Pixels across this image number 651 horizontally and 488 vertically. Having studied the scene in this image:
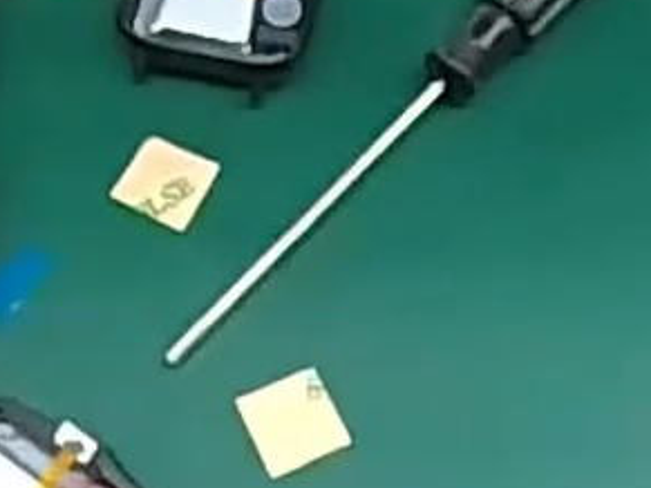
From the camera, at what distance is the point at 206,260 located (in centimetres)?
28.3

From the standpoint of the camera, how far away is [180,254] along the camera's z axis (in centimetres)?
28.3

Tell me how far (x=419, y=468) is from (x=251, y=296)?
42 mm

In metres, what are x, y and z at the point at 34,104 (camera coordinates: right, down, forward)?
(-0.055, -0.026, 0.290)

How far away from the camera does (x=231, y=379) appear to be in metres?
0.272

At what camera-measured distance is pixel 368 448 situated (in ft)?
0.884

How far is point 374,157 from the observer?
29.1 cm

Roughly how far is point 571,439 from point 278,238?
0.063 m

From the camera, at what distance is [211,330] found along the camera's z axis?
0.275 m

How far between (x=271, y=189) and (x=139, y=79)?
34mm

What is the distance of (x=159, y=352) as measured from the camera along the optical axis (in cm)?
27.3

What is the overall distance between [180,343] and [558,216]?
7.4cm

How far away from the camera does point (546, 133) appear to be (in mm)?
295

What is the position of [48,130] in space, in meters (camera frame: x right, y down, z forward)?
(-0.052, -0.021, 0.288)

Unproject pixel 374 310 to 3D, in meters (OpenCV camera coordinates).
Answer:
(0.009, 0.012, 0.280)

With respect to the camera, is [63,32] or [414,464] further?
[63,32]

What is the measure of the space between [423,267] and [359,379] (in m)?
0.025

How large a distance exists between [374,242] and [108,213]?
4.9 cm

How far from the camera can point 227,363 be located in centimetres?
27.3
